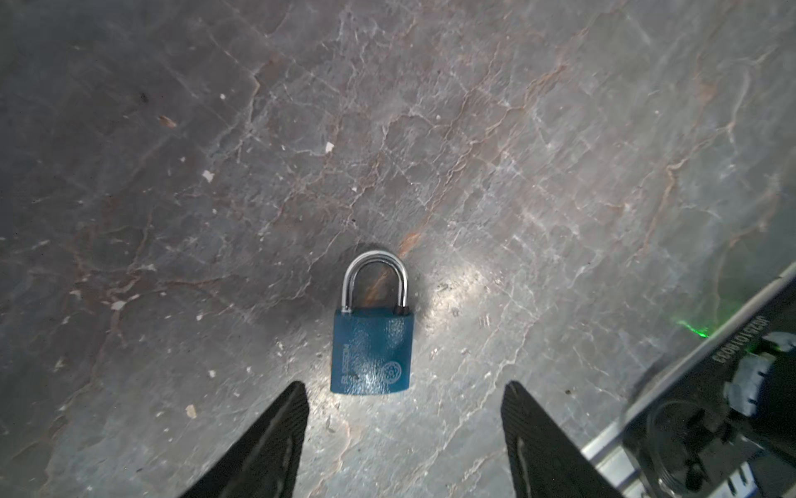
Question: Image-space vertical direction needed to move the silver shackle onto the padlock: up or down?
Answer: Down

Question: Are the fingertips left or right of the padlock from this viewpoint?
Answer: Right

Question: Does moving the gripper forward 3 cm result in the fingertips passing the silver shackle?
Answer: No

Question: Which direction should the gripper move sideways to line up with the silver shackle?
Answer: Left

